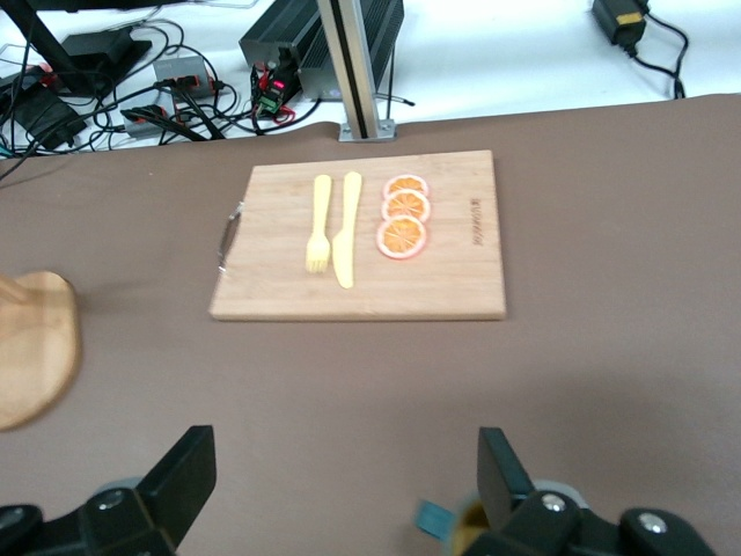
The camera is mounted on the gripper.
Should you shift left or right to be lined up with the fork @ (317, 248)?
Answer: left
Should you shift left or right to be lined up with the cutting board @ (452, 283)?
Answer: right
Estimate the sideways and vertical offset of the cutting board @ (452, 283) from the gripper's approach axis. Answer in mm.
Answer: right by 94 and up by 34
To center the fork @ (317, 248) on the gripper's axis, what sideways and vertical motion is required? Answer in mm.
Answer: left by 57 and up by 70
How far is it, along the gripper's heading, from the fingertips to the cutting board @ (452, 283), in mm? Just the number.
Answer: 324
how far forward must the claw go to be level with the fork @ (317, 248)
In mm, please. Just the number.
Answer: 374
